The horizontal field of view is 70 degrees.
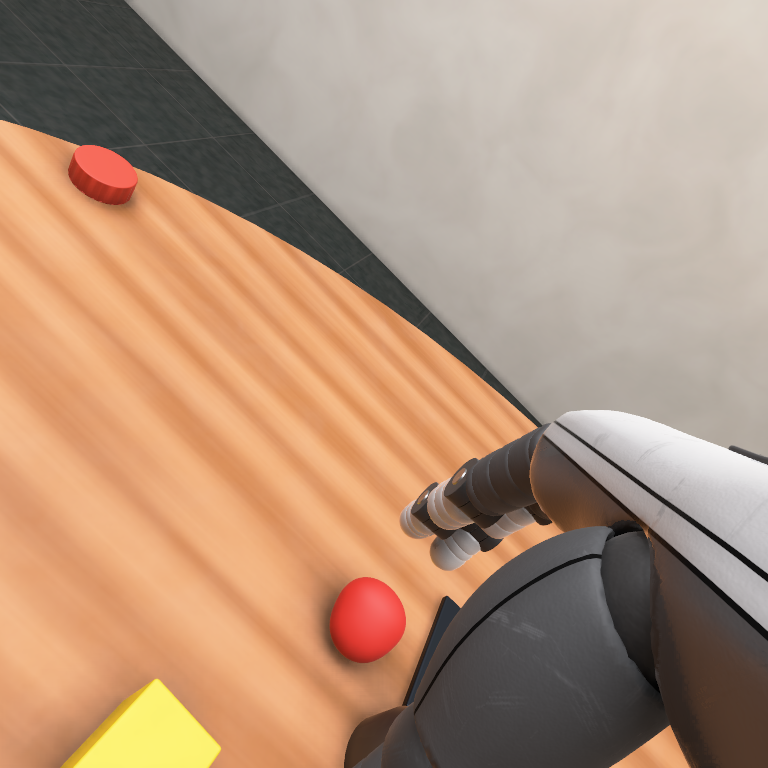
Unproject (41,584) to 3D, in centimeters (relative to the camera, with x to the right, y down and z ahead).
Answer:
(-19.7, 11.5, 31.5)

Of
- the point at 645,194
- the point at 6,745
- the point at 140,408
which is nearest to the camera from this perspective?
the point at 6,745

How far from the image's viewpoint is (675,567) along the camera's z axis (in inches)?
2.66

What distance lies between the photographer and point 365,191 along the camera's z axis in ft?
7.929

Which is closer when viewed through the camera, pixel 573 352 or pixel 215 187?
pixel 215 187

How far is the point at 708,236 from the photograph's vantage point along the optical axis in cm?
200.5

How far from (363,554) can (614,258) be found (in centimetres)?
202.6

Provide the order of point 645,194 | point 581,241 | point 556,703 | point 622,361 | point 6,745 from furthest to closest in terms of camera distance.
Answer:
point 622,361 → point 581,241 → point 645,194 → point 6,745 → point 556,703

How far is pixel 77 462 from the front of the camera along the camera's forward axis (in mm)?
367

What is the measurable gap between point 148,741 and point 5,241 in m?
0.377

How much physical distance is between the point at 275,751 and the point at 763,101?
2255mm

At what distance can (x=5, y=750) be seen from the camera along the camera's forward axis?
26.7 centimetres

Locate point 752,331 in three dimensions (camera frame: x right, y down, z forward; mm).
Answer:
(1404, -200, 2088)

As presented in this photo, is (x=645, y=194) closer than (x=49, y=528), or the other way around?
(x=49, y=528)

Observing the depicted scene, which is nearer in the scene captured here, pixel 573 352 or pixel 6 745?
pixel 6 745

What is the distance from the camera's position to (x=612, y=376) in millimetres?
2367

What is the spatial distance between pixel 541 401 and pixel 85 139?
2.053 m

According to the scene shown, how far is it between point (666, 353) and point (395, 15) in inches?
66.69

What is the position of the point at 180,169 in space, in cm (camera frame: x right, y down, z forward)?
(-73.5, -77.5, 198.0)

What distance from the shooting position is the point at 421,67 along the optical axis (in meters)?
2.115

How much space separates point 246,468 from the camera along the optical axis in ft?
1.471

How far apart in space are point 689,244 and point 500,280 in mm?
716

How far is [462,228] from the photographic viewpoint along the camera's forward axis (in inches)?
91.68
